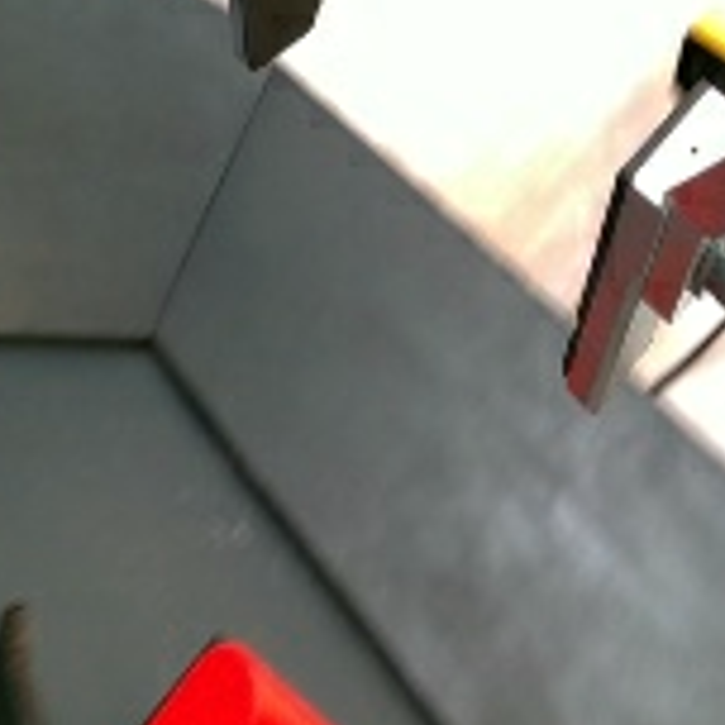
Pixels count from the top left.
Find the distance between the surface at column 183, row 64 and the camera. Report lengths in millimetres. Use a full sentence.
=> The distance between the camera and the surface at column 183, row 64 comes out to 539 mm.
Is the surface at column 298, row 155 nearer the camera than the surface at column 517, row 484, or is it the reverse? Use a full sentence.
=> The surface at column 298, row 155 and the surface at column 517, row 484 differ in depth, and the closer of them is the surface at column 517, row 484.
Distance of the surface at column 493, row 279 from the lens (millimetres)? Use a full sentence.
=> The surface at column 493, row 279 is at a depth of 505 mm.
